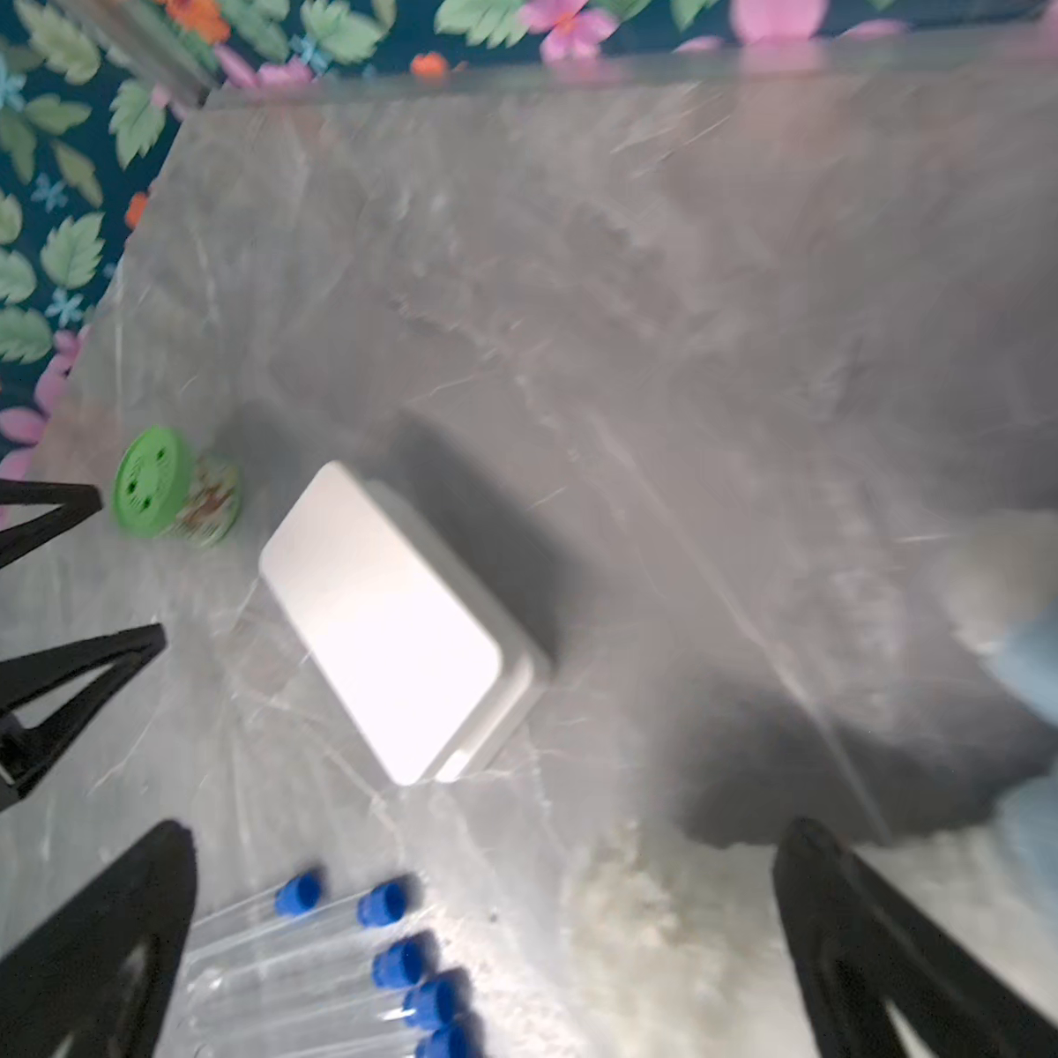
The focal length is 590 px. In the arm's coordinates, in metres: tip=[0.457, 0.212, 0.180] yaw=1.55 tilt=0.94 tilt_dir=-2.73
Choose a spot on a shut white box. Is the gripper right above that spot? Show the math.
Shut white box: at (391, 622)
Going straight down, the gripper lands at: (683, 797)
Gap right in the image: about -0.102 m
Gap up in the image: about 0.062 m
Image right, in the arm's axes = (cos(yaw), sin(yaw)) = (cos(1.55), sin(1.55)) = (0.021, 1.000)
Image up, in the arm's axes = (-sin(yaw), cos(yaw)) = (-1.000, 0.021)
Move = gap right * image right + gap up * image up = -0.102 * (0.021, 1.000) + 0.062 * (-1.000, 0.021) = (-0.064, -0.101) m
Goal = tip + move = (0.457, 0.212) + (-0.064, -0.101) = (0.393, 0.111) m
Distance to move = sqrt((-0.064)^2 + (-0.101)^2) = 0.120 m
Lined up (within 0.02 m)? 0.120 >= 0.02, so no
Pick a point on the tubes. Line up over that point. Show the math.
Tubes: at (271, 971)
Going straight down, the gripper lands at: (683, 797)
Gap right in the image: about -0.213 m
Gap up in the image: about -0.084 m
Image right, in the arm's axes = (cos(yaw), sin(yaw)) = (cos(1.55), sin(1.55)) = (0.021, 1.000)
Image up, in the arm's axes = (-sin(yaw), cos(yaw)) = (-1.000, 0.021)
Move = gap right * image right + gap up * image up = -0.213 * (0.021, 1.000) + (-0.084) * (-1.000, 0.021) = (0.080, -0.215) m
Goal = tip + move = (0.457, 0.212) + (0.080, -0.215) = (0.537, -0.003) m
Distance to move = sqrt(0.080^2 + (-0.215)^2) = 0.229 m
Lined up before moving (within 0.02 m)? 0.229 >= 0.02, so no
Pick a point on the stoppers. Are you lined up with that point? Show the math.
Stoppers: at (386, 902)
Going straight down, the gripper lands at: (683, 797)
Gap right in the image: about -0.134 m
Gap up in the image: about -0.046 m
Image right, in the arm's axes = (cos(yaw), sin(yaw)) = (cos(1.55), sin(1.55)) = (0.021, 1.000)
Image up, in the arm's axes = (-sin(yaw), cos(yaw)) = (-1.000, 0.021)
Move = gap right * image right + gap up * image up = -0.134 * (0.021, 1.000) + (-0.046) * (-1.000, 0.021) = (0.043, -0.135) m
Goal = tip + move = (0.457, 0.212) + (0.043, -0.135) = (0.500, 0.077) m
Distance to move = sqrt(0.043^2 + (-0.135)^2) = 0.142 m
Lined up (within 0.02 m)? 0.142 >= 0.02, so no
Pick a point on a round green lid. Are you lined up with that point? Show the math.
Round green lid: at (148, 481)
Going straight down, the gripper lands at: (683, 797)
Gap right in the image: about -0.302 m
Gap up in the image: about 0.165 m
Image right, in the arm's axes = (cos(yaw), sin(yaw)) = (cos(1.55), sin(1.55)) = (0.021, 1.000)
Image up, in the arm's axes = (-sin(yaw), cos(yaw)) = (-1.000, 0.021)
Move = gap right * image right + gap up * image up = -0.302 * (0.021, 1.000) + 0.165 * (-1.000, 0.021) = (-0.171, -0.299) m
Goal = tip + move = (0.457, 0.212) + (-0.171, -0.299) = (0.286, -0.087) m
Distance to move = sqrt((-0.171)^2 + (-0.299)^2) = 0.344 m
Lined up (within 0.02 m)? 0.344 >= 0.02, so no
